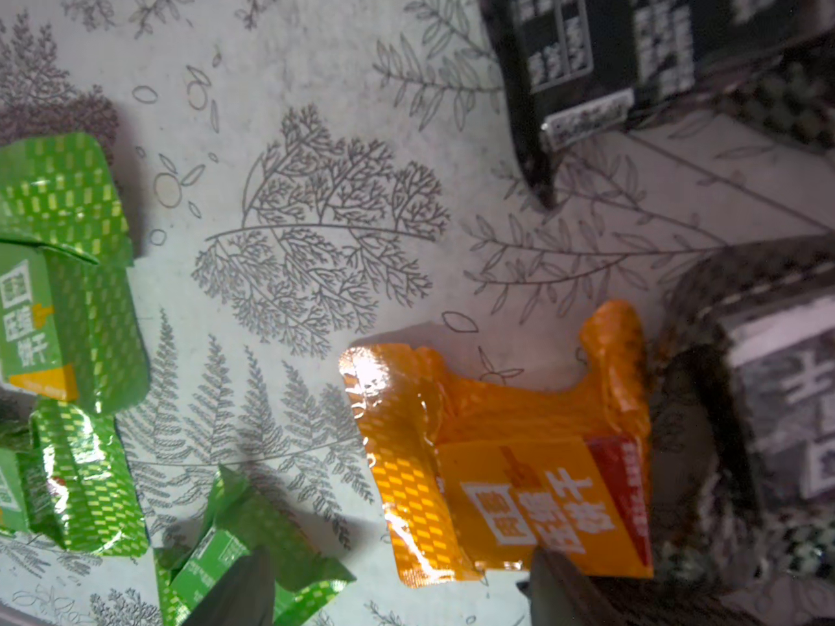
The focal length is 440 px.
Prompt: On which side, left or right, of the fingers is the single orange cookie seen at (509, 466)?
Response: Right, I think.

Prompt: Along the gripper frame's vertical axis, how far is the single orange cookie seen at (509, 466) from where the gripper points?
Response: The gripper should go 23 mm up.

